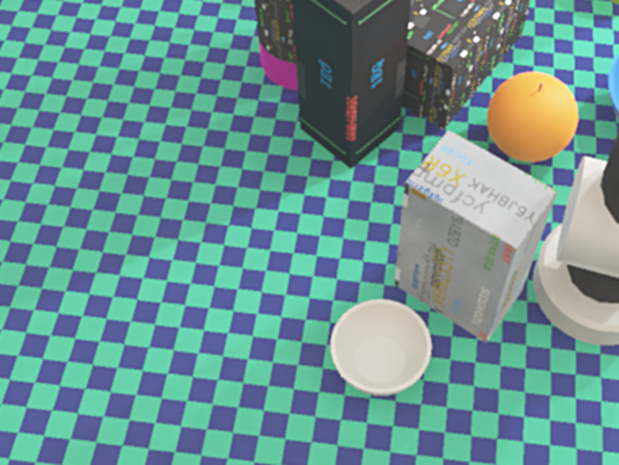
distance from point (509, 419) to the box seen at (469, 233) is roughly 175 millimeters
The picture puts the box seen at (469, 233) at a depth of 648 millimeters.
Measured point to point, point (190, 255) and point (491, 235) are 297 millimeters apart.
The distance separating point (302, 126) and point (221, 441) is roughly 311 millimeters.
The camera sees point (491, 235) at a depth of 631 millimeters.
